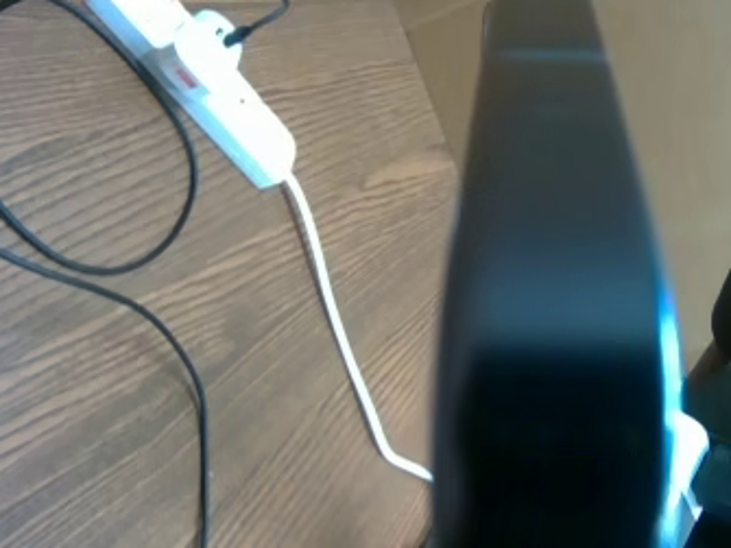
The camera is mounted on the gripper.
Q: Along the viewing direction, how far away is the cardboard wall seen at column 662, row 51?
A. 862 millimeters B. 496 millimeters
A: A
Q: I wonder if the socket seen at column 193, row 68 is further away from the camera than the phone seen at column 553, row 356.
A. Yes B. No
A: A
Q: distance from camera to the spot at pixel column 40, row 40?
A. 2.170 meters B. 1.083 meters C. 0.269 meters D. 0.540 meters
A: D
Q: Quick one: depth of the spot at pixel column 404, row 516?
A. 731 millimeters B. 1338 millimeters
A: A
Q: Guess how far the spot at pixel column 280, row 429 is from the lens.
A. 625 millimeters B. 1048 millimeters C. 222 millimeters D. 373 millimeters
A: A
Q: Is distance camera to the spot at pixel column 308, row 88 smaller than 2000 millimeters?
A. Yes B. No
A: A
